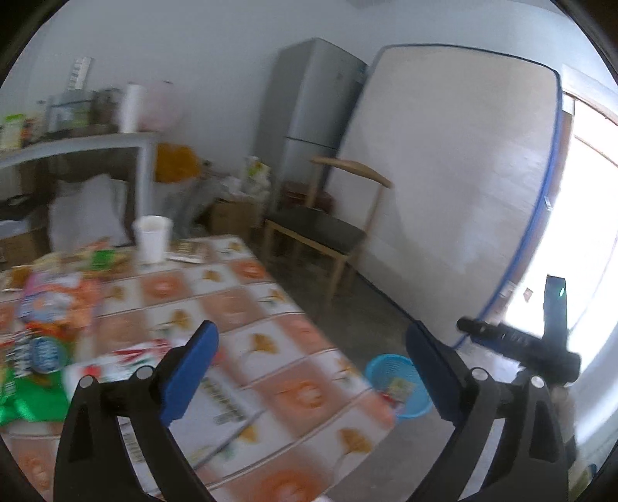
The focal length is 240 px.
Input: Is pixel x=434, y=296 or is pixel x=297, y=417 the farther one from the camera? Return JSON.
Output: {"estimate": "pixel x=434, y=296"}
Input: Could you estimate how far pixel x=482, y=315 is from the camera (centimetres)? Roughly is fine. Return JSON.
Output: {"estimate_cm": 99}
Input: How far does the camera sit from pixel x=157, y=114 (centimetres)? Roughly is fine. Return JSON.
Output: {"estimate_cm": 60}
Input: Find the distance between pixel x=297, y=417 and pixel x=434, y=296. Use centimetres. Roughly is fine. Return JSON.
Output: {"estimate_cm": 120}
